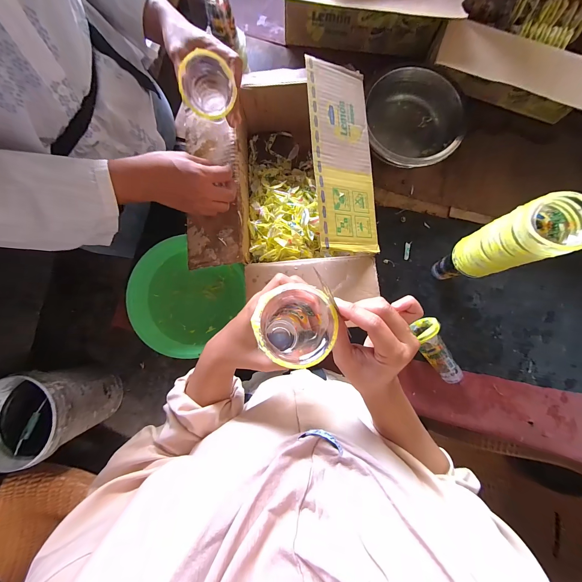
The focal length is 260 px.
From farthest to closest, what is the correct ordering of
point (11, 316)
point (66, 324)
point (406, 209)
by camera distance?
point (66, 324) → point (11, 316) → point (406, 209)

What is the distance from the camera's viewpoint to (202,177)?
34.7cm

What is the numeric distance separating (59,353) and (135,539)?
1323mm

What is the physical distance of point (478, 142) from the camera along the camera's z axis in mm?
607

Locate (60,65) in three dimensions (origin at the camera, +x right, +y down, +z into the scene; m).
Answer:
(-0.257, -0.251, 0.287)

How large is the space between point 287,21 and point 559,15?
58.5 centimetres

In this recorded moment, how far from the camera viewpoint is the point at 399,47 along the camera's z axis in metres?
0.609

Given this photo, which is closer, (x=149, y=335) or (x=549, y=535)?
(x=149, y=335)

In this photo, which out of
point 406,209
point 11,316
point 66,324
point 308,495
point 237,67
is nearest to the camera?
point 308,495

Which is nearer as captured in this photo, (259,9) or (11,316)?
(259,9)

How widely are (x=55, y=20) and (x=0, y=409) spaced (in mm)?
1224

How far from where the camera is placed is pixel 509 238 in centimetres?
34.5

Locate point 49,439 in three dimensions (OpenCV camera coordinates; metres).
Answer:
(-0.788, 0.485, 0.842)

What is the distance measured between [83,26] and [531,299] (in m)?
0.883

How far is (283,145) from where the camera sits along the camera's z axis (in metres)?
0.588

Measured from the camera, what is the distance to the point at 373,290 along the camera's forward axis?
0.441 m

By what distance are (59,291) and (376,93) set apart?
4.531 ft

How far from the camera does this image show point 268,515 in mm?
191

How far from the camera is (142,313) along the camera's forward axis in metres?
0.504

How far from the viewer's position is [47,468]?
2.966 ft

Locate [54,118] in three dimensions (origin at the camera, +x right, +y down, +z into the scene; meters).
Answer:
(-0.287, -0.210, 0.313)

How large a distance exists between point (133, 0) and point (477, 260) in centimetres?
63.6

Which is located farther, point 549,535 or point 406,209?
point 549,535
